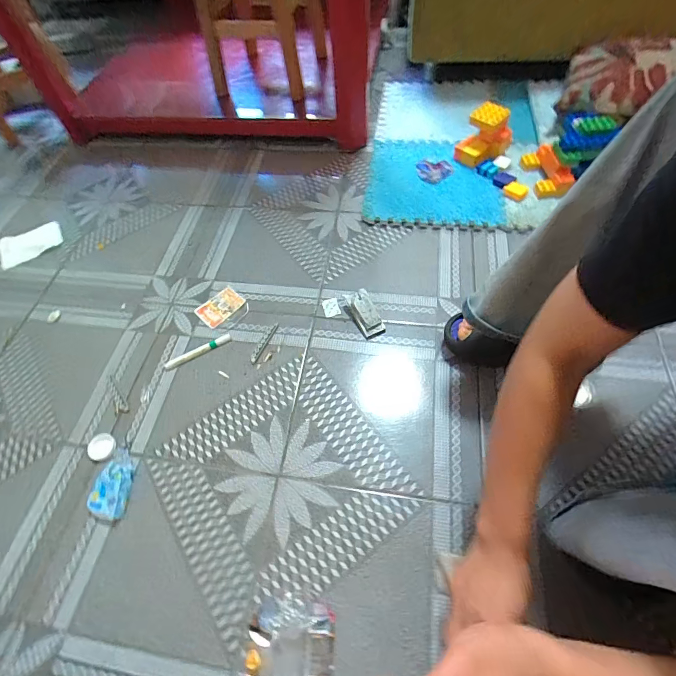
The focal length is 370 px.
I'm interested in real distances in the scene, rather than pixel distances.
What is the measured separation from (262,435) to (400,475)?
0.229m

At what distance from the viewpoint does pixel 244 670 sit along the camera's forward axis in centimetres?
44.0

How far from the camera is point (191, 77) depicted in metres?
1.268

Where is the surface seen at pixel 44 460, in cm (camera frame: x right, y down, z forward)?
(-47.9, 20.2, 59.7)

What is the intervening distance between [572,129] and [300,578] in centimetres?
97.5

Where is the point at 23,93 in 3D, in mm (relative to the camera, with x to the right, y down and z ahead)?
(-884, -685, 1047)

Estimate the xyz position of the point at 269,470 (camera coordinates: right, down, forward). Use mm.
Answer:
(-106, 207, 575)

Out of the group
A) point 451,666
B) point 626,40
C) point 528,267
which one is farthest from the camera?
point 626,40

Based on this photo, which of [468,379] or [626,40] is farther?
[626,40]

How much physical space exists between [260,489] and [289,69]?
46.21 inches

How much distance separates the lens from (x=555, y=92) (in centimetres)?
94.2

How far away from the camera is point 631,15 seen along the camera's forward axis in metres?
0.772

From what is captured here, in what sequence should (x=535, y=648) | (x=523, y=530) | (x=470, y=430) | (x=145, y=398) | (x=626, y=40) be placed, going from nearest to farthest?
(x=535, y=648) → (x=523, y=530) → (x=470, y=430) → (x=145, y=398) → (x=626, y=40)

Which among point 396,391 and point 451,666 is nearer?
point 451,666

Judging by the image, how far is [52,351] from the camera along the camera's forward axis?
70.9 cm

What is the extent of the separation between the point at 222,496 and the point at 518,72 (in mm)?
1208

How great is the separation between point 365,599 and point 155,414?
43.6 centimetres

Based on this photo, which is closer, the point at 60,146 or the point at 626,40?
the point at 626,40

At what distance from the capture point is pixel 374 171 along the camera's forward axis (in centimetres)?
94.0

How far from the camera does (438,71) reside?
1.032m

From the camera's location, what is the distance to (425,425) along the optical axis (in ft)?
1.964

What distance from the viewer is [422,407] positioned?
0.618 metres

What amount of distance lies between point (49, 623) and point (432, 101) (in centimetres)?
136.7
